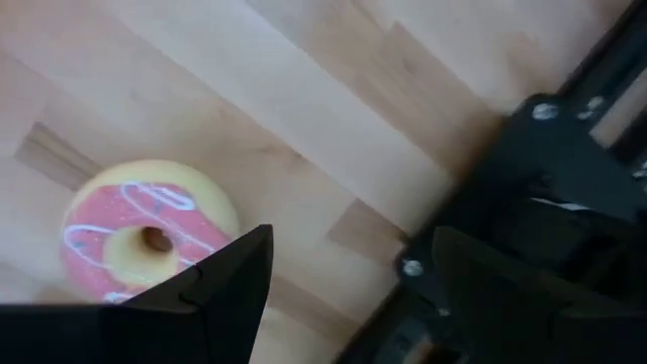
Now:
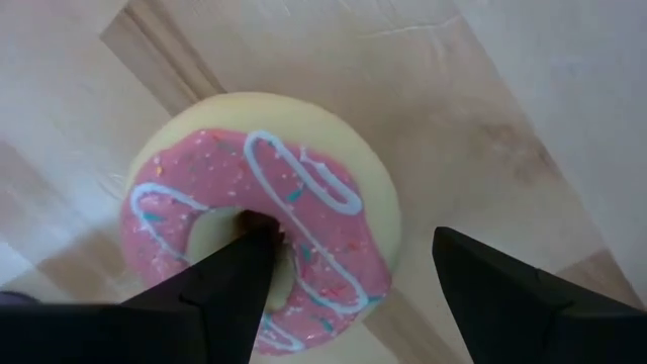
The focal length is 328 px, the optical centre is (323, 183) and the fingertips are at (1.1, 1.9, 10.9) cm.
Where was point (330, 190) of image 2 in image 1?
[173, 200]
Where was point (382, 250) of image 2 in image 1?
[216, 223]
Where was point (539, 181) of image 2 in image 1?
[300, 171]
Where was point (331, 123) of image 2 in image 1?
[166, 166]
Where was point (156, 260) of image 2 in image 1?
[86, 271]
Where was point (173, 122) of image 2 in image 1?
[79, 192]
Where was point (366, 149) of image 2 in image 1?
[195, 173]
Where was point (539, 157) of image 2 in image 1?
[296, 157]
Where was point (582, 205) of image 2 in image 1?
[332, 177]
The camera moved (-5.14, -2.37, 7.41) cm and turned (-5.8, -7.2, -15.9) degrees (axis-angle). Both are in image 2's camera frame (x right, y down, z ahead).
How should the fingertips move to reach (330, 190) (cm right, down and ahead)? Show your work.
Same point in image 1: (173, 200)
Lens distortion: small
With the camera's turn undone = (173, 200) rotated by (5.8, 7.2, 15.9) degrees = (225, 133)
Parallax in x = 225 - 330 = -105 px
Pixels from centre = 225 - 323 = -98 px
Depth = (focal length × move right - pixels from centre × move ahead) / parallax = (328 × (-5.14) - (-98) × 7.41) / (-105) = (-1685.92 - (-726.18)) / (-105) = -959.74 / (-105) = 9.1 cm
Right of the camera = (x - centre x) × depth / focal length = (330 - 323) × 9.1 / 328 = 0.2 cm
Down from the camera = (y - centre y) × depth / focal length = (190 - 183) × 9.1 / 328 = 0.2 cm
From the fingertips = (right, down, depth) - fingertips = (0.2, 0.2, 9.1) - (1.1, 1.9, 10.9) = (-0.9, -1.7, -1.8) cm
Is that point where the fingertips would close? no
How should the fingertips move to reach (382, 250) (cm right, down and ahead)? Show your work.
Same point in image 1: (216, 223)
Lens distortion: small
With the camera's turn undone = (216, 223) rotated by (5.8, 7.2, 15.9) degrees = (258, 165)
Parallax in x = 258 - 382 = -124 px
Pixels from centre = 258 - 323 = -65 px
Depth = (focal length × move right - pixels from centre × move ahead) / parallax = (328 × (-5.14) - (-65) × 7.41) / (-124) = (-1685.92 - (-481.65)) / (-124) = -1204.27 / (-124) = 9.7 cm
Right of the camera = (x - centre x) × depth / focal length = (382 - 323) × 9.7 / 328 = 1.7 cm
Down from the camera = (y - centre y) × depth / focal length = (250 - 183) × 9.7 / 328 = 2.0 cm
From the fingertips = (right, down, depth) - fingertips = (1.7, 2.0, 9.7) - (1.1, 1.9, 10.9) = (0.6, 0.1, -1.2) cm
Is that point where the fingertips would close? yes
